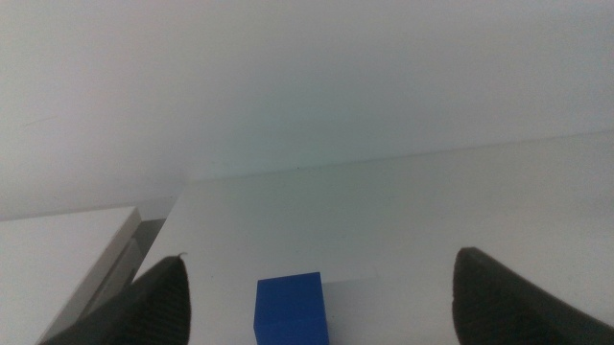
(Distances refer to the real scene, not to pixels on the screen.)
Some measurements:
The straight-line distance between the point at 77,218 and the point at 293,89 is 35 cm.
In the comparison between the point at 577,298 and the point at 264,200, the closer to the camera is the point at 577,298.
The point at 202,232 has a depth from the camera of 53 cm.
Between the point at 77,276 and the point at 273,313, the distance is 28 cm.
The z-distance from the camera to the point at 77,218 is 60 cm.
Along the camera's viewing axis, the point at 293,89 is 59 cm out.
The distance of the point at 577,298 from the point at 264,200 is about 37 cm.
